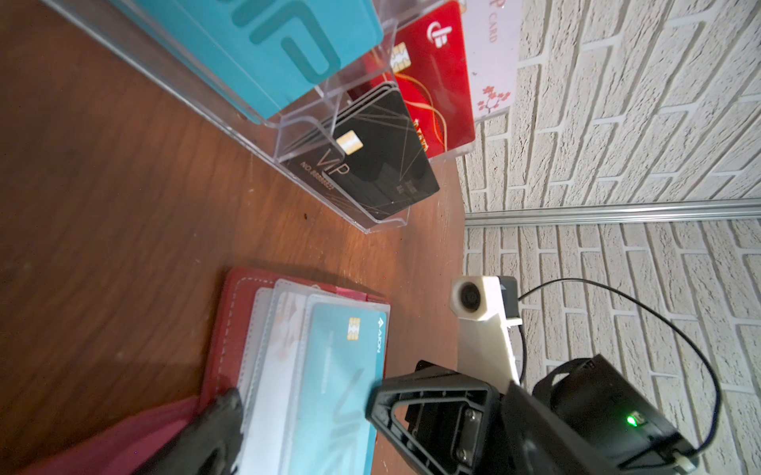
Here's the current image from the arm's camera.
Operator: To stop the teal VIP card at (334, 436) from being pushed sideways into the white VIP card at (490, 17), which side of the teal VIP card at (334, 436) should a stopper go on, right or left, as the camera sees it?
[1] right
[2] left
Robot: [1]
Operator: Would a robot be mistaken if it reported that the teal VIP card at (334, 436) appears left of the white VIP card at (490, 17) in the camera image?
[1] no
[2] yes
Robot: [1]
